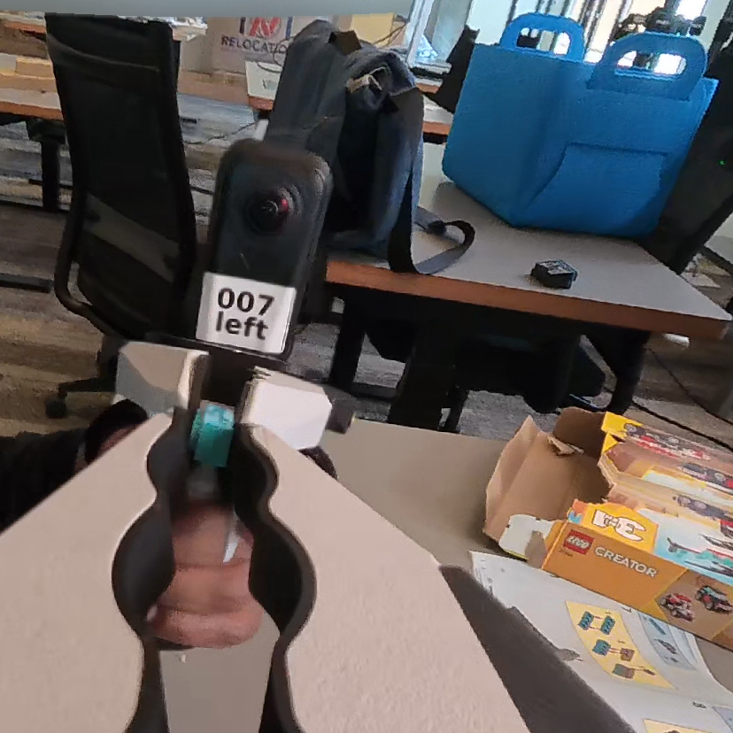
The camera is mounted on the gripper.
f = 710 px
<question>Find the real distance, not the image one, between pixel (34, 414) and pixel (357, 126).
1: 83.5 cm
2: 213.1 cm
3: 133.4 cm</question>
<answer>3: 133.4 cm</answer>
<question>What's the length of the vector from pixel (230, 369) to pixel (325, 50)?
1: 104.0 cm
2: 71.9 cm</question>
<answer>1: 104.0 cm</answer>
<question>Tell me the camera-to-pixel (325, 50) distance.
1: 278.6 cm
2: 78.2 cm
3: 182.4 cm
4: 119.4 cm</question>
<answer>4: 119.4 cm</answer>
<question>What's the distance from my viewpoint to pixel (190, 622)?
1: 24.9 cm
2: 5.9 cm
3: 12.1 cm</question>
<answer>1: 24.9 cm</answer>
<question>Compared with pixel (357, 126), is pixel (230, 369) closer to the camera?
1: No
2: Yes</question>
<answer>2: Yes</answer>
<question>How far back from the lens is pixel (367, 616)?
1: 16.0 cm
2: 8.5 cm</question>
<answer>2: 8.5 cm</answer>
